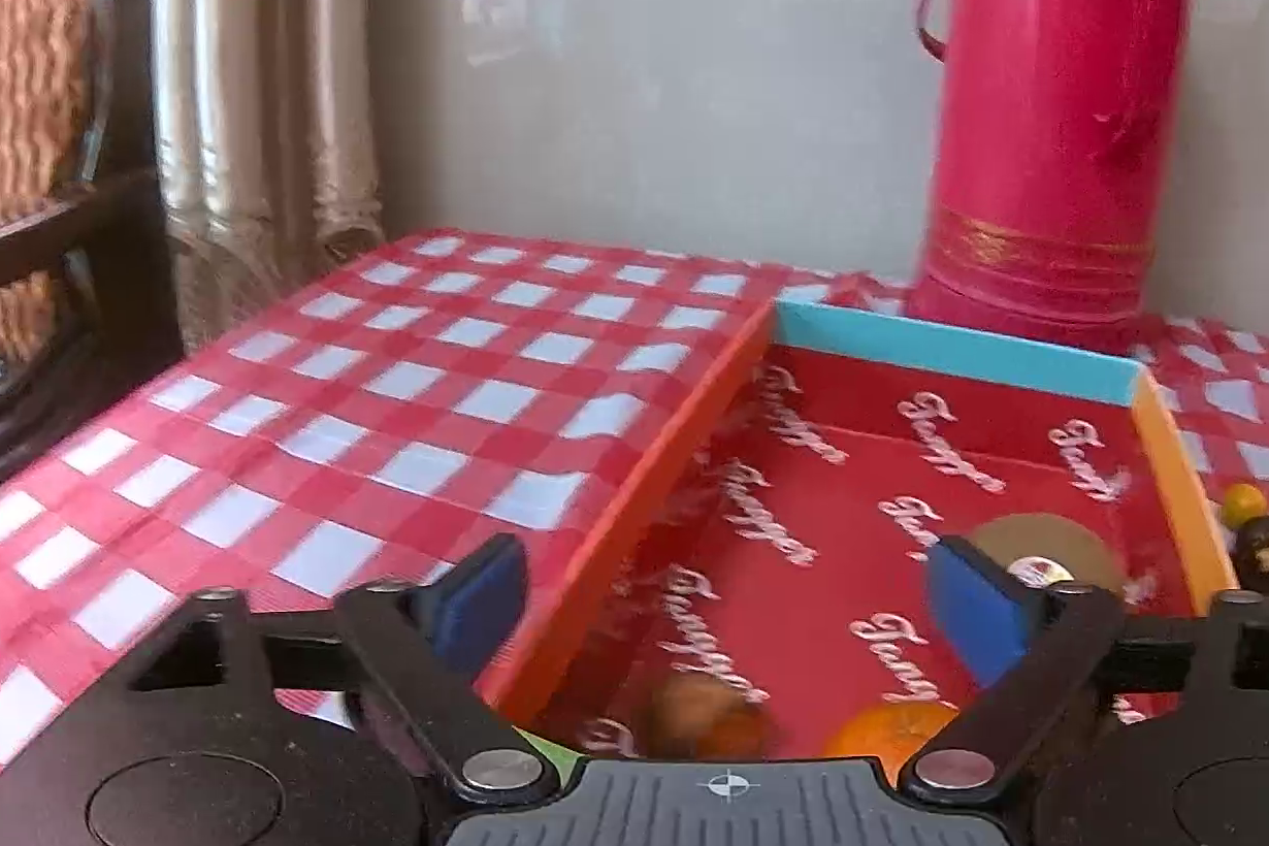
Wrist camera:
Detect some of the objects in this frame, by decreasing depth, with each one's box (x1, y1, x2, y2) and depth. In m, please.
- small yellow fruit: [1221, 483, 1269, 530]; 0.272 m
- red tray: [532, 305, 1232, 758]; 0.260 m
- orange fruit: [823, 702, 957, 785]; 0.157 m

